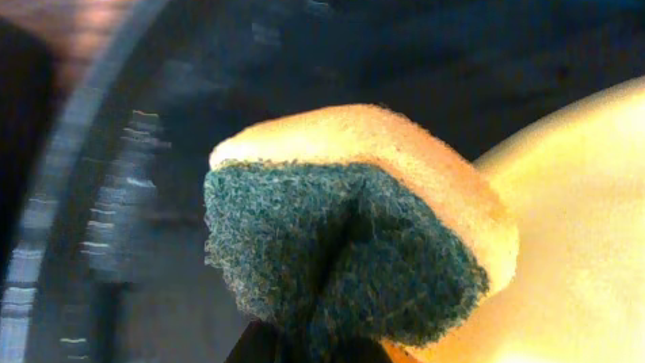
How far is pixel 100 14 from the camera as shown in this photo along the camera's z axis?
16.9 cm

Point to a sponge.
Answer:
(346, 240)

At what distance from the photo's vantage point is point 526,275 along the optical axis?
10.9 cm

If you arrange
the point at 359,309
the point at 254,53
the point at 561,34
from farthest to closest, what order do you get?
the point at 254,53 → the point at 561,34 → the point at 359,309

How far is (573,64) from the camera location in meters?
0.11

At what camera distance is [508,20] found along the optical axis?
0.11 m

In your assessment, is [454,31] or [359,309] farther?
[454,31]

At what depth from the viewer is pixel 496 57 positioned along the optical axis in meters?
0.11

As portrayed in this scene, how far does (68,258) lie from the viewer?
15.7 cm

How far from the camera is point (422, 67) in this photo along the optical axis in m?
0.12

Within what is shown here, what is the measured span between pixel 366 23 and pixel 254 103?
4.2 centimetres

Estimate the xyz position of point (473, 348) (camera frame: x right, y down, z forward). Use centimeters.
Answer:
(3.7, 4.1, 11.2)

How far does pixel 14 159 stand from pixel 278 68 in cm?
10.7

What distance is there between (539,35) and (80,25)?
16.9cm

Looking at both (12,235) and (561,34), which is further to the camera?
(12,235)

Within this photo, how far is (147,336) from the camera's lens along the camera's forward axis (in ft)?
0.50

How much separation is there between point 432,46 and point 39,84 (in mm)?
154

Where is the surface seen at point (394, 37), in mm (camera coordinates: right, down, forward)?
(20, -41, 123)
